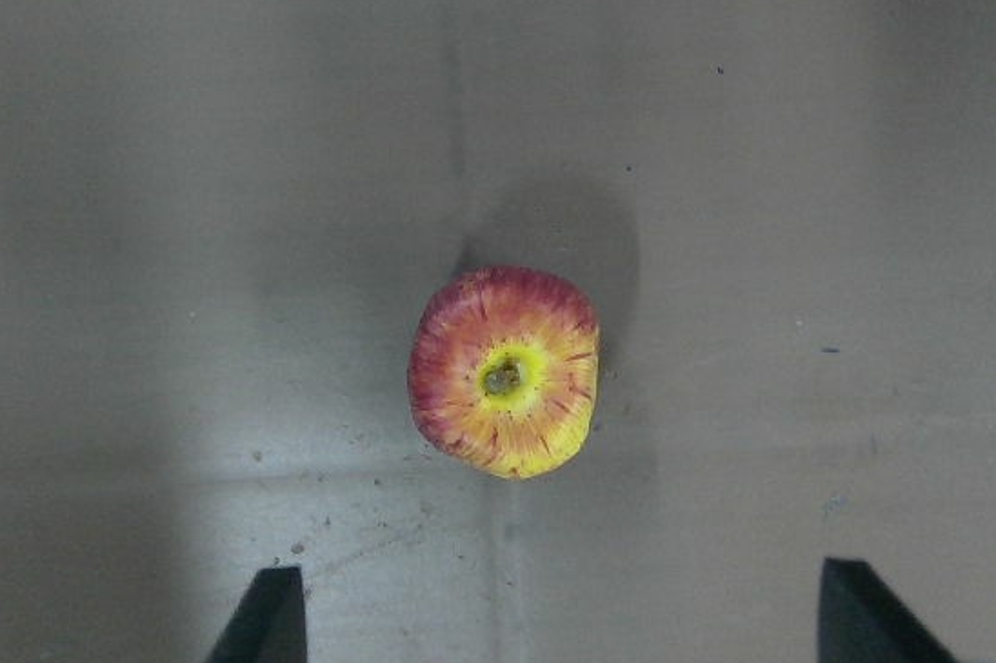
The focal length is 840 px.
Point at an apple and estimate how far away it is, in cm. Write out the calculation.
Pixel: (504, 356)
Edges: (484, 469), (524, 268)
Size in pixels = √((524 − 484)² + (469 − 268)²) = 205 px
Real size ≈ 6.5 cm
Depth = focal length × real size / size in pixels = 840 × 6.5 / 205 = 26.6 cm
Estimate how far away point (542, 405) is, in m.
0.26
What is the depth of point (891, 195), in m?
0.31
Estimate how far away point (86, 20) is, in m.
0.31
